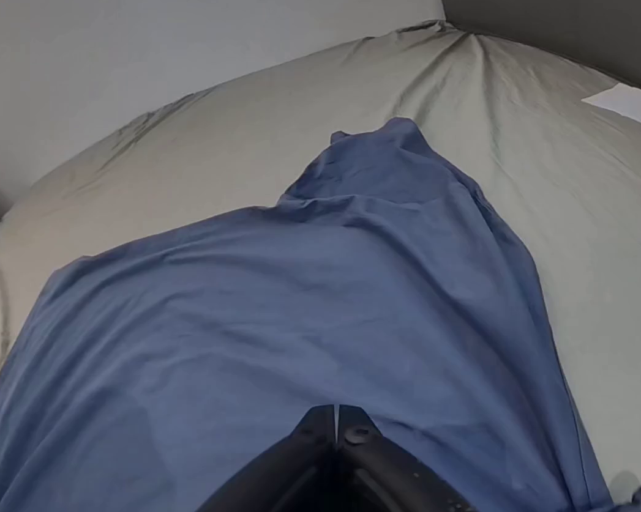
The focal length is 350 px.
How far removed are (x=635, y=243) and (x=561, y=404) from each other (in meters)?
0.186

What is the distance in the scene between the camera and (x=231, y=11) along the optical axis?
1.035 m

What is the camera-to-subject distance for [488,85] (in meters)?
0.545

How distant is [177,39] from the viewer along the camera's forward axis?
106.5 cm

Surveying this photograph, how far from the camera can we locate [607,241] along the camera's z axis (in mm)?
246

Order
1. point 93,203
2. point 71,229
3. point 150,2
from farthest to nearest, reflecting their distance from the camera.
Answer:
point 150,2 → point 93,203 → point 71,229

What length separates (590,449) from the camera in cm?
14.7

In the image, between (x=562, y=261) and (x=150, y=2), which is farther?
(x=150, y=2)

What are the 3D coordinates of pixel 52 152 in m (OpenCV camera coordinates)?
(-1.211, -0.462, 1.229)

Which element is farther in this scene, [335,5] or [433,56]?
[335,5]

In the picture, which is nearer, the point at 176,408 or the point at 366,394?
the point at 366,394

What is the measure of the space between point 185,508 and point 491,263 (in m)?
0.294

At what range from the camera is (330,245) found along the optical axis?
33.5 cm

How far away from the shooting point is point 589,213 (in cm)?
27.4

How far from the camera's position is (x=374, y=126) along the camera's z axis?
52.5 cm

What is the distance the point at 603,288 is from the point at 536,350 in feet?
0.312

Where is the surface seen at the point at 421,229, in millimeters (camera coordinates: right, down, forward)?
(92, -25, 308)

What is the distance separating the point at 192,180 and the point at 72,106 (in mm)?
1094

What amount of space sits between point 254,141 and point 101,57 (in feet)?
3.307

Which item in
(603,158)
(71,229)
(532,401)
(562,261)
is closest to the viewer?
(532,401)

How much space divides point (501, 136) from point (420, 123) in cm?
12.8

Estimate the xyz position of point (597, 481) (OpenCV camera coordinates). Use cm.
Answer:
(15.9, 13.3, 13.0)

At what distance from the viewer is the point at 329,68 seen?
89.9 cm
